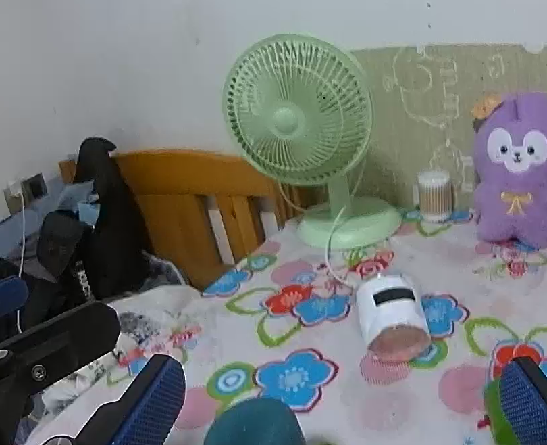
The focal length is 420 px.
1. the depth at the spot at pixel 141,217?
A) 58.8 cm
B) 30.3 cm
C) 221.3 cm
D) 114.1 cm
D) 114.1 cm
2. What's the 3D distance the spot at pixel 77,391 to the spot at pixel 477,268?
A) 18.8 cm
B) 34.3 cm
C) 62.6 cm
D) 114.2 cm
C) 62.6 cm
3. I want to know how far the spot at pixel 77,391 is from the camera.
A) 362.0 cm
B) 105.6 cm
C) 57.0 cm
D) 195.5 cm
C) 57.0 cm
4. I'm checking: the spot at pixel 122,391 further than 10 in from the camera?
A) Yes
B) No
A) Yes
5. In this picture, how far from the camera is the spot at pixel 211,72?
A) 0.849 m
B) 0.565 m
A) 0.849 m
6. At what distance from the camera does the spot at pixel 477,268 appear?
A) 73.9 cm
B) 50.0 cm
B) 50.0 cm
